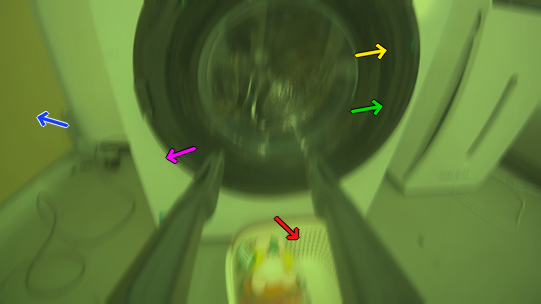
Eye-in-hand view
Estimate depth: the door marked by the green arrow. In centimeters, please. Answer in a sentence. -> The camera depth at the door marked by the green arrow is 38.7 cm.
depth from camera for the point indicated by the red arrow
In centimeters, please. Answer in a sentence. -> Along the camera's viewing axis, the point indicated by the red arrow is 56.2 cm out.
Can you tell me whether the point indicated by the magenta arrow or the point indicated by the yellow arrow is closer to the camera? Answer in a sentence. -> Comparing how far the point indicated by the magenta arrow and the point indicated by the yellow arrow are from the camera, the nearer is the point indicated by the yellow arrow.
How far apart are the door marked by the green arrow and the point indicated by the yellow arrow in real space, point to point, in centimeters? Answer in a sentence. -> From the door marked by the green arrow to the point indicated by the yellow arrow it is 9.9 cm.
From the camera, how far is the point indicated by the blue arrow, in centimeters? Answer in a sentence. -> The image puts the point indicated by the blue arrow at a depth of 73.2 cm.
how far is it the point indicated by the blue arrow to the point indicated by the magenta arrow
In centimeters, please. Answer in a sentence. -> Measured point to point, the point indicated by the blue arrow and the point indicated by the magenta arrow are 71.1 cm apart.
